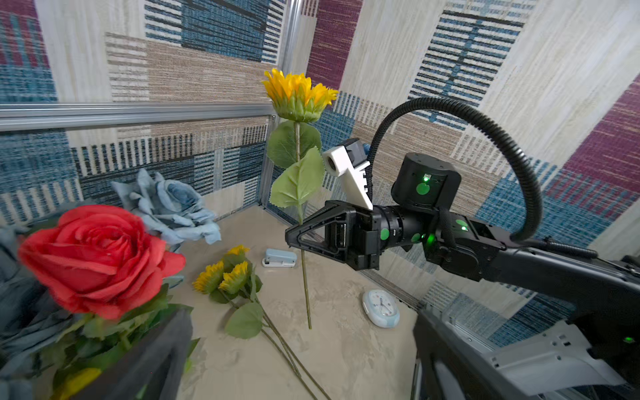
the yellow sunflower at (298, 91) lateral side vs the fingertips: left
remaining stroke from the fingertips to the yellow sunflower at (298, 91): 175 millimeters
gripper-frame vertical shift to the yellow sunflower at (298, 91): up: 73 millimeters
